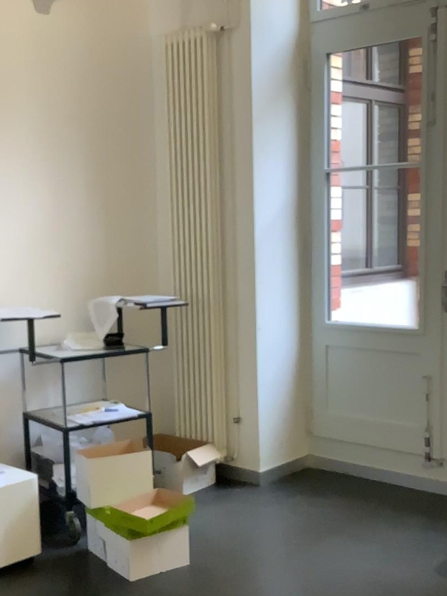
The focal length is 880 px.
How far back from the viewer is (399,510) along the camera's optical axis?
4.59m

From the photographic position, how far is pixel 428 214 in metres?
4.76

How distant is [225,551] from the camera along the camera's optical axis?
13.4 ft

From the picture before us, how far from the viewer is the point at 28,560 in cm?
399

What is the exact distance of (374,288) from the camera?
5.01 meters

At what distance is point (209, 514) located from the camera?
15.2 ft

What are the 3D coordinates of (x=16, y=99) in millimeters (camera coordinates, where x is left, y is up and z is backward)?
(1110, 1064, -4746)

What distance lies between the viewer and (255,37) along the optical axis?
5009 millimetres

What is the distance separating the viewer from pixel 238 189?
4.96 metres

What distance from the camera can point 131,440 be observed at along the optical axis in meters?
4.41
